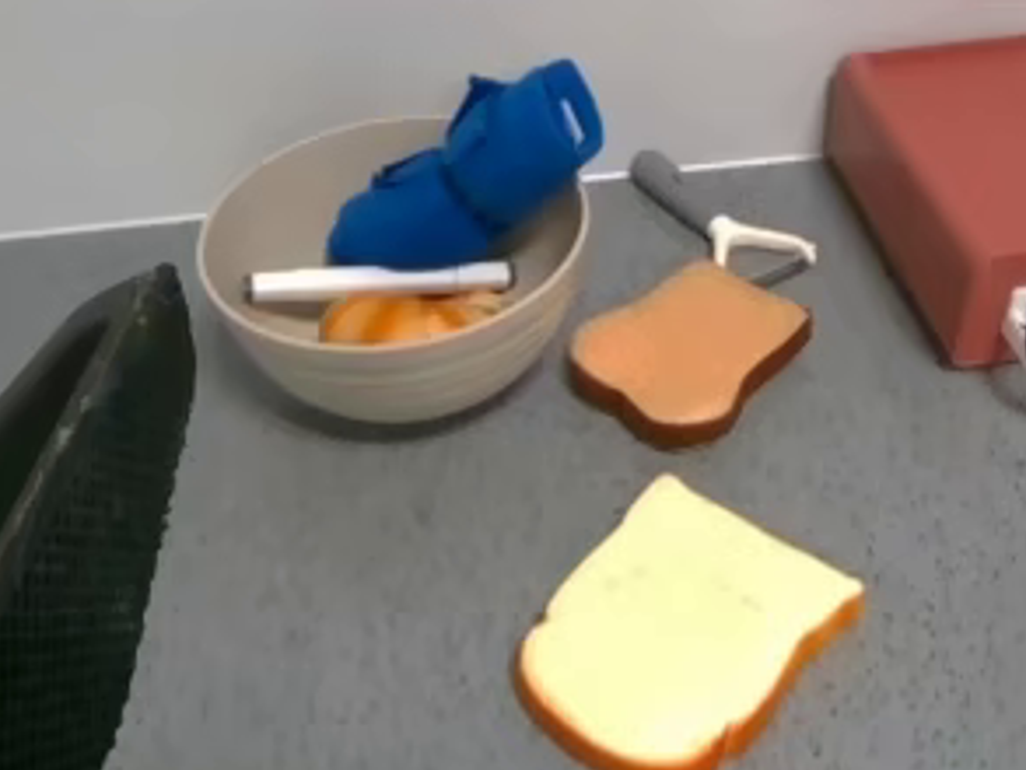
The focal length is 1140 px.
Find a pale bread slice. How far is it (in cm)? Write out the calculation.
Pixel: (688, 635)
Edge pixels: (578, 754), (766, 532)
Size in pixels = √((766 − 578)² + (754 − 532)²) = 291 px
Physical size ≈ 10.3 cm
Distance from the camera = focal length × physical size / size in pixels = 1140 × 10.3 / 291 = 40.4 cm
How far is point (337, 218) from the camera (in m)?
0.494
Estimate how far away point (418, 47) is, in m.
0.539
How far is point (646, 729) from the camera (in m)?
0.369
